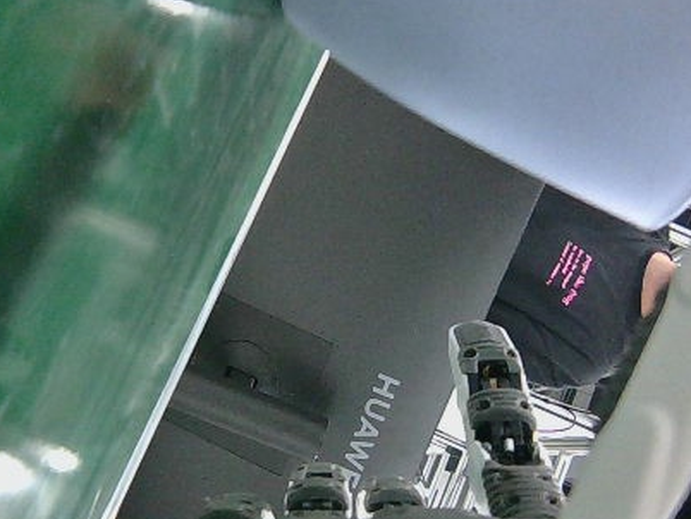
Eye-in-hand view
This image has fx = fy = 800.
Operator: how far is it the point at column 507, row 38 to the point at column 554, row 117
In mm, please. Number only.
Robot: 17
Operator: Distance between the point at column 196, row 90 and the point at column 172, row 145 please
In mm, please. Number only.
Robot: 11
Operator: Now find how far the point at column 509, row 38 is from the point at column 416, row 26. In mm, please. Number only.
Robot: 17
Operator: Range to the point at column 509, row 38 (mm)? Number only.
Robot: 140
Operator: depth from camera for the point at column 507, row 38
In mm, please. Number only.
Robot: 140
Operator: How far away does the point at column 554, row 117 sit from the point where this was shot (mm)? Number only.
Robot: 146
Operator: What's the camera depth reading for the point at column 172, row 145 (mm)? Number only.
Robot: 148
